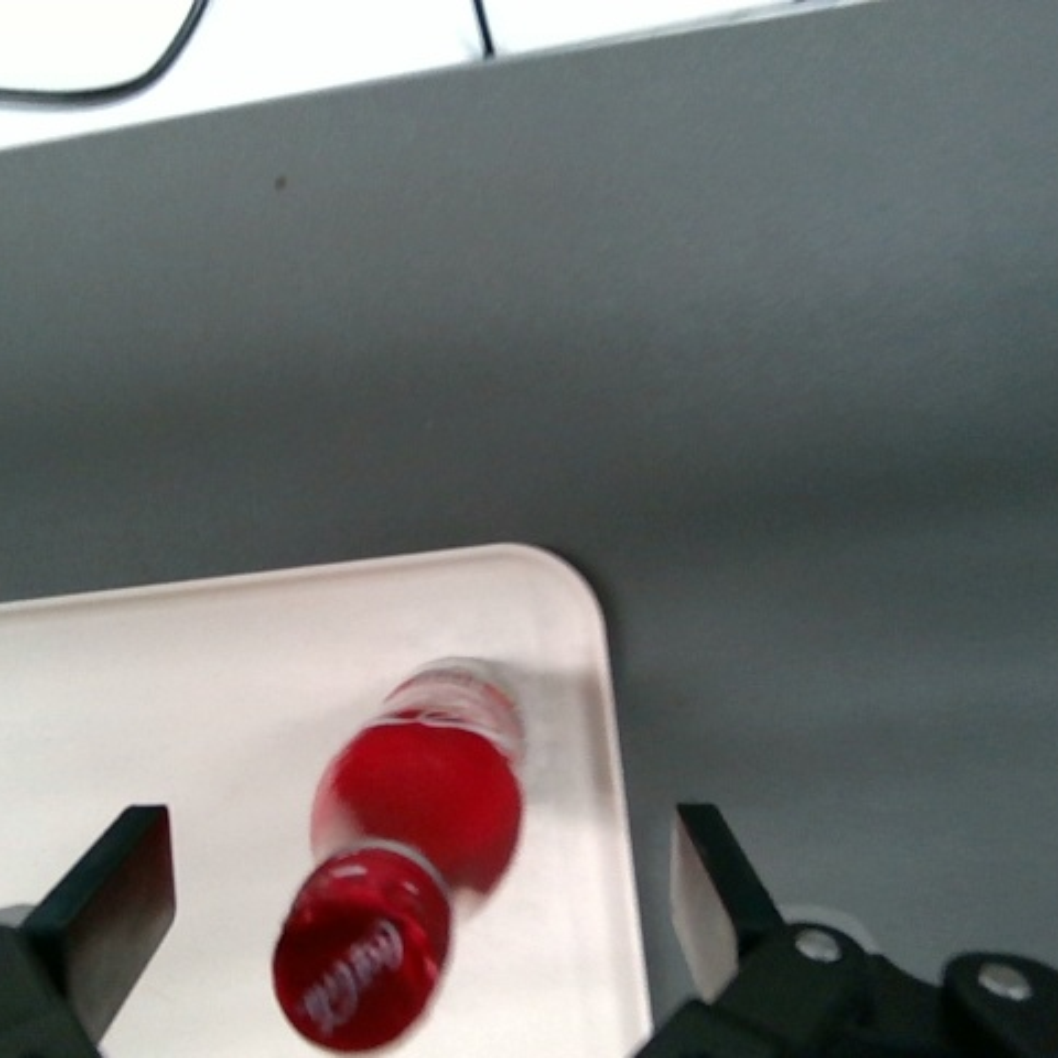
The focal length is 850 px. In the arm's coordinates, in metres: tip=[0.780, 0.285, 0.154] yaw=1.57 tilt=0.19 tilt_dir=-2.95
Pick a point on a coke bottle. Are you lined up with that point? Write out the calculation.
Coke bottle: pixel (424, 807)
Going straight down, the gripper lands at: (437, 759)
Gap right in the picture: about -0.002 m
Gap up in the picture: about -0.009 m
Picture right, in the arm's axes = (cos(yaw), sin(yaw)) = (cos(1.57), sin(1.57)) = (0.001, 1.000)
Picture up, in the arm's axes = (-sin(yaw), cos(yaw)) = (-1.000, 0.001)
Move = gap right * picture right + gap up * picture up = -0.002 * (0.001, 1.000) + (-0.009) * (-1.000, 0.001) = (0.009, -0.002) m
Target = tip + move = (0.780, 0.285) + (0.009, -0.002) = (0.789, 0.283) m
Length of the move = sqrt(0.009^2 + (-0.002)^2) = 0.009 m
Lined up (within 0.02 m)? 0.009 < 0.02, so yes
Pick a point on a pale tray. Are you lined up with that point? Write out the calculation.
Pale tray: pixel (82, 726)
Going straight down, the gripper lands at: (437, 759)
Gap right in the picture: about -0.141 m
Gap up in the picture: about -0.007 m, ignoring height (the point only appears above the landing spot because of the viewpoint)
Picture right, in the arm's axes = (cos(yaw), sin(yaw)) = (cos(1.57), sin(1.57)) = (0.001, 1.000)
Picture up, in the arm's axes = (-sin(yaw), cos(yaw)) = (-1.000, 0.001)
Move = gap right * picture right + gap up * picture up = -0.141 * (0.001, 1.000) + (-0.007) * (-1.000, 0.001) = (0.007, -0.141) m
Target = tip + move = (0.780, 0.285) + (0.007, -0.141) = (0.787, 0.144) m
Length of the move = sqrt(0.007^2 + (-0.141)^2) = 0.141 m
Lined up (within 0.02 m)? 0.141 >= 0.02, so no
